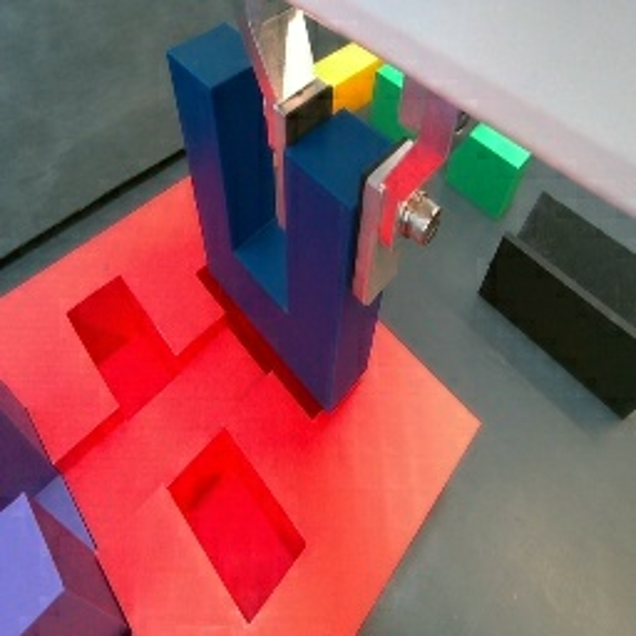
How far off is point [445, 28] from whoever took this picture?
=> 6.8 centimeters
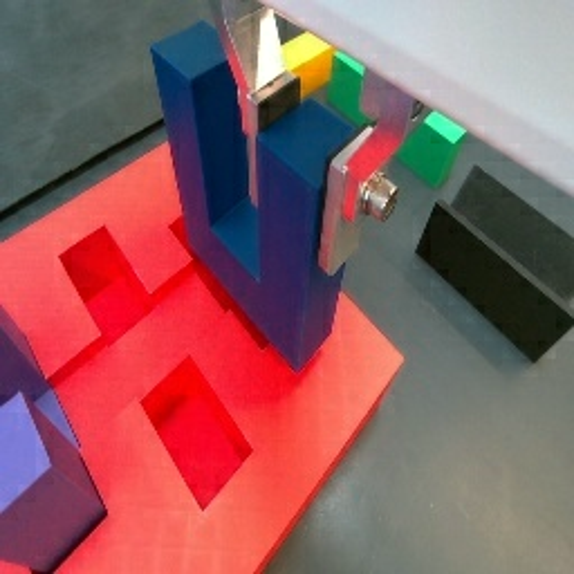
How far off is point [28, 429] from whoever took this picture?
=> 13.2 centimeters
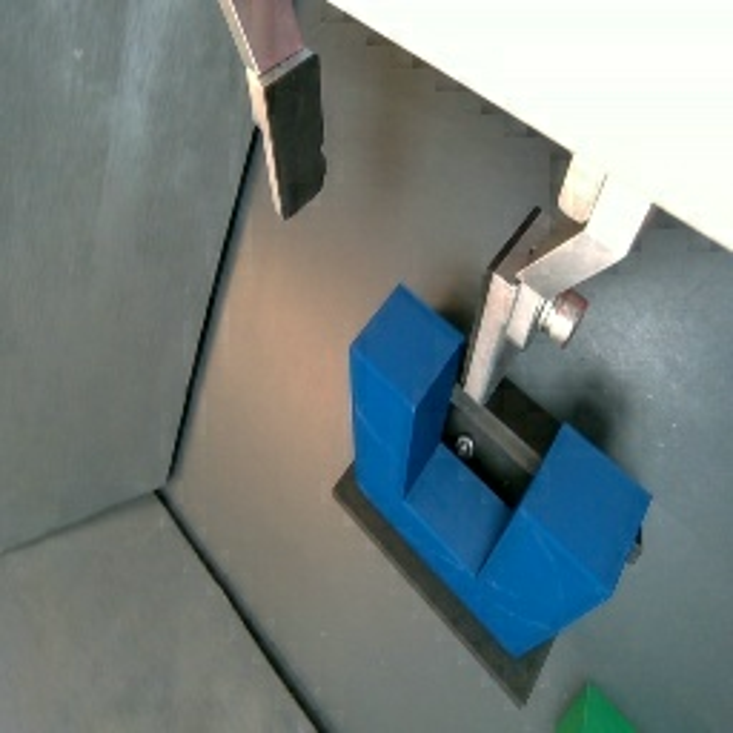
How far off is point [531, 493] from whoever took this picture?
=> 13.8 centimeters
